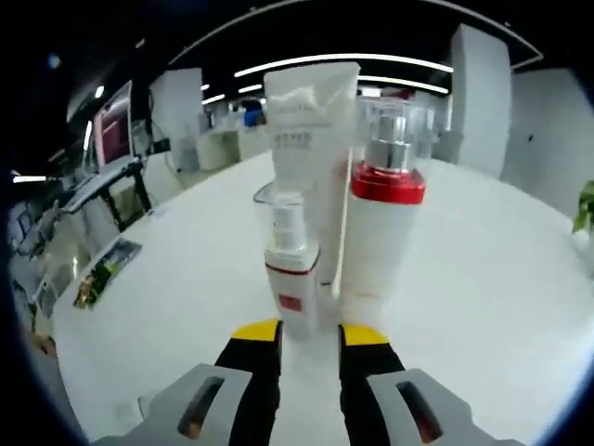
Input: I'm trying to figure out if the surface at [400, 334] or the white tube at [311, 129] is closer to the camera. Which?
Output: white tube at [311, 129]
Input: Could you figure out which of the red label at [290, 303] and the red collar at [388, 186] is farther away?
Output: red label
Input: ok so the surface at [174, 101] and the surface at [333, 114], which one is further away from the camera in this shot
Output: surface at [174, 101]
